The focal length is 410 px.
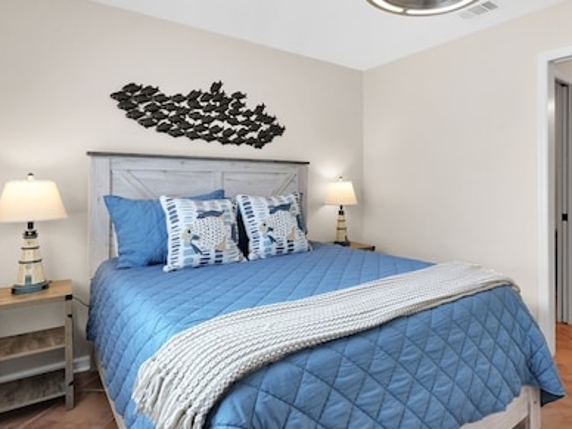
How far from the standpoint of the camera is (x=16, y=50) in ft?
9.05

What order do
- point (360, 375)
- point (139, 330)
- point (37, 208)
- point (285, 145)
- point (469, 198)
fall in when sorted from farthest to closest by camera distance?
point (285, 145), point (469, 198), point (37, 208), point (139, 330), point (360, 375)

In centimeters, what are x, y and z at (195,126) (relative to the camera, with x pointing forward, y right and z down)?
(333, -68, -71)

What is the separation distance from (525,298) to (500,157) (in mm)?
1045

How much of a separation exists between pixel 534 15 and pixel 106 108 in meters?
3.06

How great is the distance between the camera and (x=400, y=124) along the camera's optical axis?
376 centimetres

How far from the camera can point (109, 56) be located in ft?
9.85

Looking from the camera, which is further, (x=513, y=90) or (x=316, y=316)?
(x=513, y=90)

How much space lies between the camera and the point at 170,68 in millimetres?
3205

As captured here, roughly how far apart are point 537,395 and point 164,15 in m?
3.35

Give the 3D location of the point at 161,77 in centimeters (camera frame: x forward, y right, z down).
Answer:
(318, -90, -103)

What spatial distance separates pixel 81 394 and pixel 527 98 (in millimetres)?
3423

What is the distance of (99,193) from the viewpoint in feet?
9.77

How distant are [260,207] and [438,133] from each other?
66.2 inches

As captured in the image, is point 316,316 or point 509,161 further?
point 509,161

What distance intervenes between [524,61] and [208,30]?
2.43 meters

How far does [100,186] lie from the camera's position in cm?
298

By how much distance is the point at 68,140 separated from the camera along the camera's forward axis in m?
2.93

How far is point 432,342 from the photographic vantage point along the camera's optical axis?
1.51 metres

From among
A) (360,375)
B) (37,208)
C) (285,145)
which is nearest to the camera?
(360,375)

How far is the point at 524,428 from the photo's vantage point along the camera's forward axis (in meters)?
1.96

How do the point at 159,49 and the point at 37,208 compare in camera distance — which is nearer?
the point at 37,208

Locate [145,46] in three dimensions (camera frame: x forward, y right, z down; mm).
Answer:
(3102, -995, -1233)
